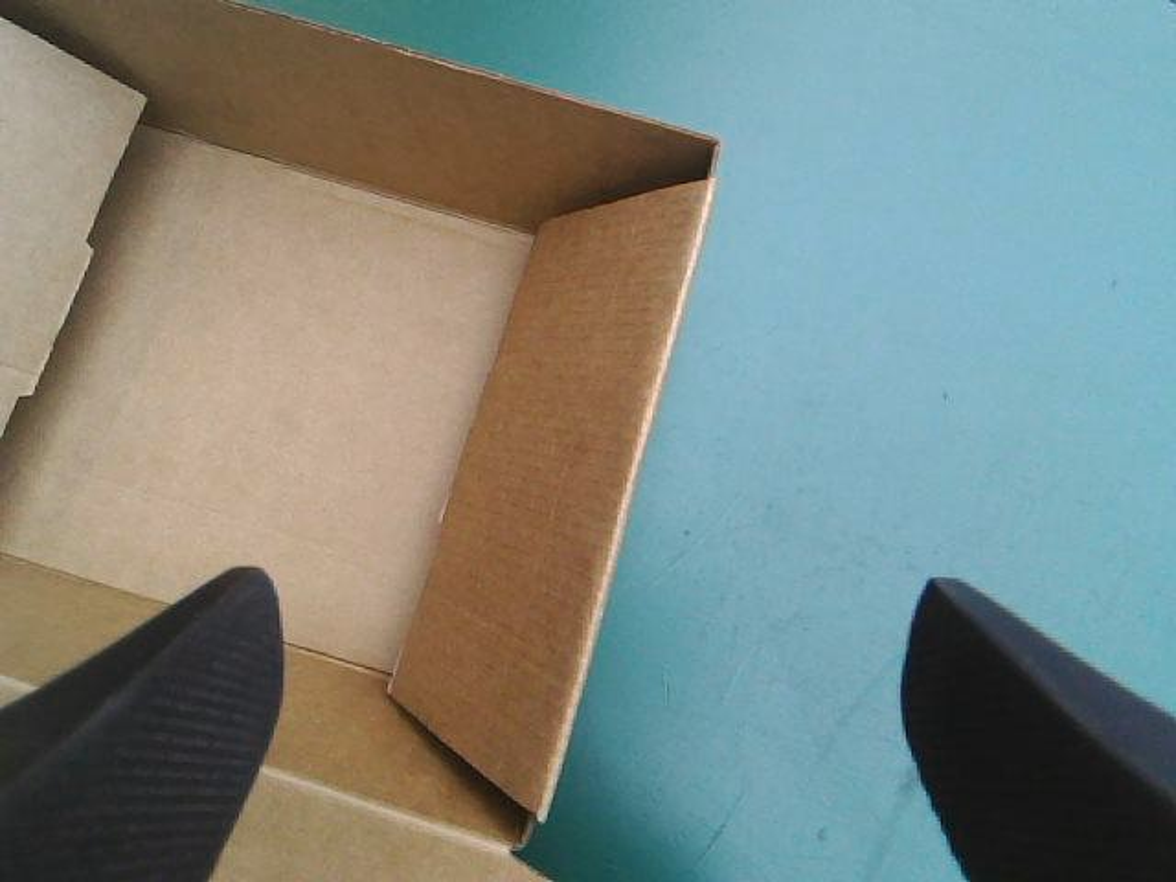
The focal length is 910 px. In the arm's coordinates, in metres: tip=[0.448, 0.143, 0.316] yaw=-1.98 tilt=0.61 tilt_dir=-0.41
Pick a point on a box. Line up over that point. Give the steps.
Box: pixel (377, 280)
Going straight down, the gripper lands at: (588, 631)
Error right in the picture: about -0.088 m
Error up in the picture: about 0.136 m
Picture right, in the arm's axes = (cos(yaw), sin(yaw)) = (cos(-1.98), sin(-1.98)) = (-0.398, -0.917)
Picture up, in the arm's axes = (-sin(yaw), cos(yaw)) = (0.917, -0.398)
Move = error right * picture right + error up * picture up = -0.088 * (-0.398, -0.917) + 0.136 * (0.917, -0.398) = (0.160, 0.027) m
Target = tip + move = (0.448, 0.143) + (0.160, 0.027) = (0.608, 0.170) m
Length of the move = sqrt(0.160^2 + 0.027^2) = 0.162 m
Lined up before the move (within 0.02 m)? 0.162 >= 0.02, so no
